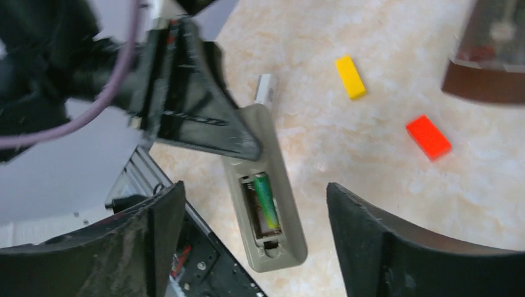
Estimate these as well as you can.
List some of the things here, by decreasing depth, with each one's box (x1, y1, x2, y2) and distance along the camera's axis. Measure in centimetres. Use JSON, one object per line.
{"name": "white plastic part", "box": [255, 74, 278, 114], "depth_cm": 47.8}
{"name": "yellow block", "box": [336, 55, 367, 100], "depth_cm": 40.4}
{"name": "red block", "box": [406, 115, 451, 161], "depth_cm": 31.5}
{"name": "green battery", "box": [253, 173, 280, 229], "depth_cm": 20.7}

